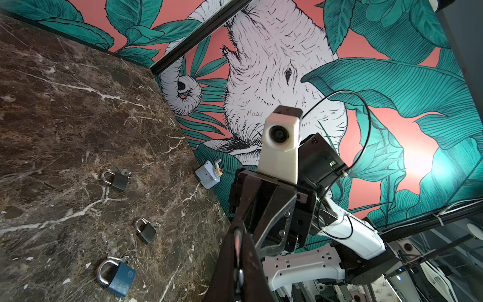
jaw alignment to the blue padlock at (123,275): 8 inches to the left, then 9 inches down.
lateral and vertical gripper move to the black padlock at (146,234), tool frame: 7 inches to the left, then 9 inches down.
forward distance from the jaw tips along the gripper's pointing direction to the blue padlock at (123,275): 4 inches.
